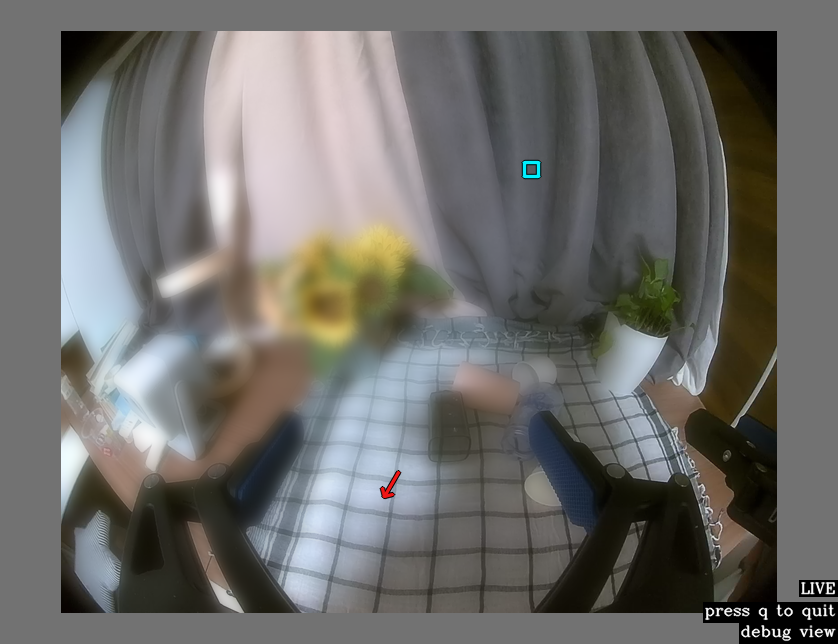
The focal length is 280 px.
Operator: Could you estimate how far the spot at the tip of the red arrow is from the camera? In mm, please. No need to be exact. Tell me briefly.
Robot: The camera is 325 mm from the spot at the tip of the red arrow.
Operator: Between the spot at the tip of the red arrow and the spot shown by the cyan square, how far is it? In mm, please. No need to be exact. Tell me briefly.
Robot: 582 mm
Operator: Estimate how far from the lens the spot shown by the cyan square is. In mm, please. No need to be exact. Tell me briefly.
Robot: The camera is 401 mm from the spot shown by the cyan square.
